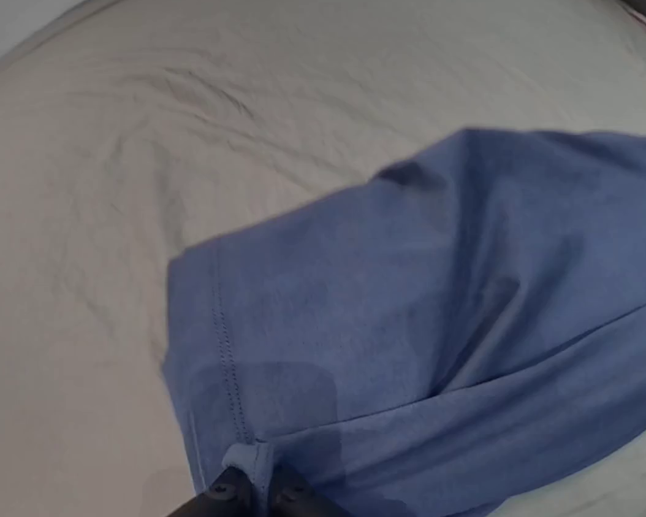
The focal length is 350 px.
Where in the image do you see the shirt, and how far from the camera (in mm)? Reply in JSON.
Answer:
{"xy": [499, 305], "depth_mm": 140}

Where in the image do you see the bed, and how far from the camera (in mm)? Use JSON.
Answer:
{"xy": [67, 291], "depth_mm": 169}

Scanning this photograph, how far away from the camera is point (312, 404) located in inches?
4.61

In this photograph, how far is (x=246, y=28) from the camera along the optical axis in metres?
0.345

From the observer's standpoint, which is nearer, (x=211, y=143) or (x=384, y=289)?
(x=384, y=289)

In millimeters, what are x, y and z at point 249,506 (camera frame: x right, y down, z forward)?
(-18, 66, 76)

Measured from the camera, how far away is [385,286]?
0.136 metres

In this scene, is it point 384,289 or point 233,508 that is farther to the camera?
point 384,289

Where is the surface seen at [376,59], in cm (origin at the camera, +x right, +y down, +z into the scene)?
(5.2, -17.2, 27.5)

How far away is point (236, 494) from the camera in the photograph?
0.251 feet

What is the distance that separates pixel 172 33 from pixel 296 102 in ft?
0.943

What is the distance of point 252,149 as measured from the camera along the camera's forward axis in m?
0.216

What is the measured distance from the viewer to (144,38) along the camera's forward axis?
38.8 cm

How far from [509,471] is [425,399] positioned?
47 millimetres

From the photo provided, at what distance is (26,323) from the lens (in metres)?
0.158

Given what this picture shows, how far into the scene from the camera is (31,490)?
10.5 centimetres

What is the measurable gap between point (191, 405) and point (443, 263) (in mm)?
116

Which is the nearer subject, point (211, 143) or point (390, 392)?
point (390, 392)

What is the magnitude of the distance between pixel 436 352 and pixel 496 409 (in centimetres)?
3.3
